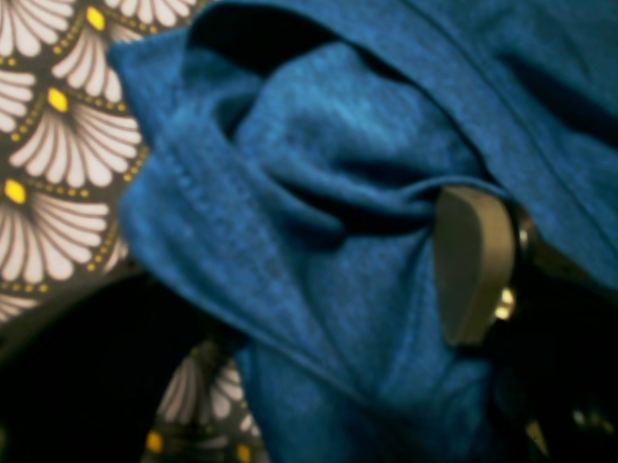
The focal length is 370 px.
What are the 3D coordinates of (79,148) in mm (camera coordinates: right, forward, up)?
(-59, 100, 21)

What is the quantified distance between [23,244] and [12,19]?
5.6 cm

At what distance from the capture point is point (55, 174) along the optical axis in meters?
0.099

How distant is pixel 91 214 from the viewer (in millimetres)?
100

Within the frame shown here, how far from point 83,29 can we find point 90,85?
0.015m

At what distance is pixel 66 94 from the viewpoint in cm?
10.0

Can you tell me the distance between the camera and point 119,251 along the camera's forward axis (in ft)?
0.332

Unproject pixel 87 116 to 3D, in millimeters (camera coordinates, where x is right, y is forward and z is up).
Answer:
(-57, 101, 30)

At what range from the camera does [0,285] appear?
0.094 meters

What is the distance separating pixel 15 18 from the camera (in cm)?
9.8

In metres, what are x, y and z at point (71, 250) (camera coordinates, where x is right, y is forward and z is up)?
(-0.060, 0.099, -0.005)

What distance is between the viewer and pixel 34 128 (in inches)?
3.85

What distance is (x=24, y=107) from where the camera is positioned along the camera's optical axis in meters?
0.097

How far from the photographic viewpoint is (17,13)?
0.098 metres
